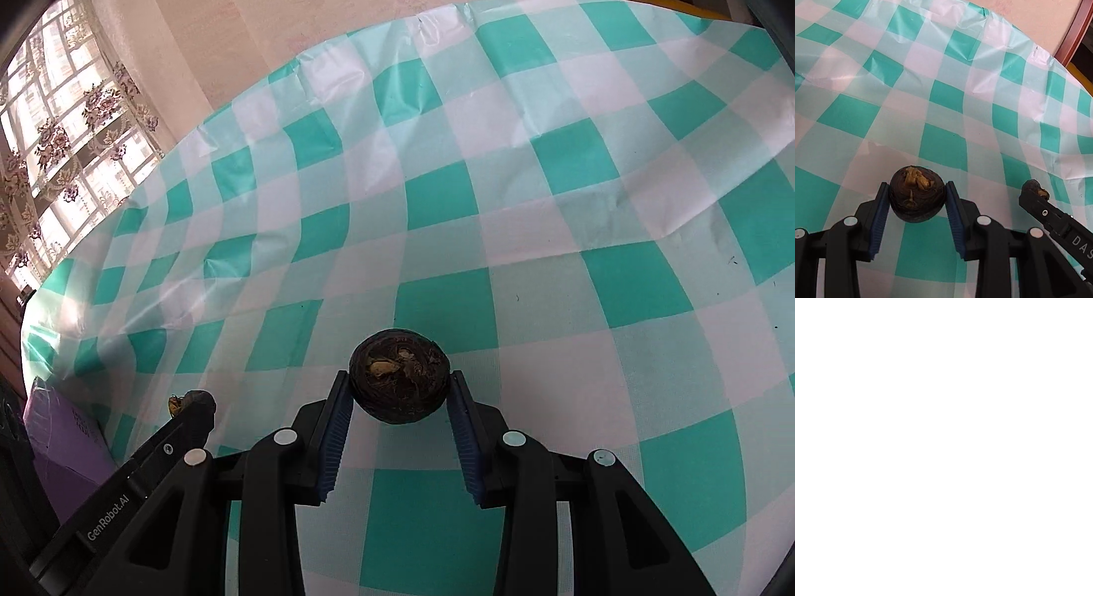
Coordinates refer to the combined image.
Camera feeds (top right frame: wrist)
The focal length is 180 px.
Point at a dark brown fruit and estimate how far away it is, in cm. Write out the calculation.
Location: (917, 194)
Opposite edges: (916, 166), (918, 222)
Size in the image = sqrt((918 - 916)^2 + (222 - 166)^2) = 56 px
True size: about 3.7 cm
Depth = focal length * true size / size in the image = 180 * 3.7 / 56 = 11.9 cm
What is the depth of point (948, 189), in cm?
11.0
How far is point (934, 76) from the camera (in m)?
0.291
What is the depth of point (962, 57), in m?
0.299
